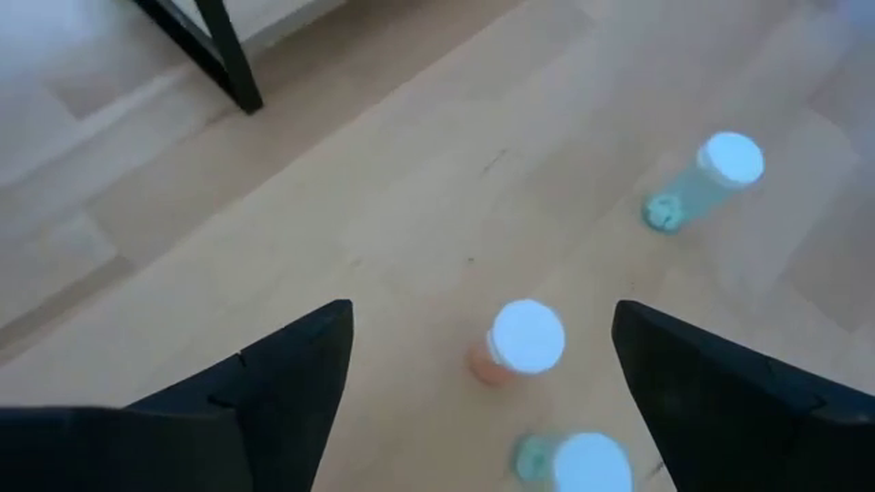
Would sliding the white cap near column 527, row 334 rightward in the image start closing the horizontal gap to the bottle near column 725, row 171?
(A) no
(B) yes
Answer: (B) yes
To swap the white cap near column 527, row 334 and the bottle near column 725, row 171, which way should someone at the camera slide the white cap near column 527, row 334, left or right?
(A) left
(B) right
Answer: (B) right
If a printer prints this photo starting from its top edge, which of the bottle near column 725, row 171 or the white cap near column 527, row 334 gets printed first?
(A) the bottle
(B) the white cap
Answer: (A) the bottle
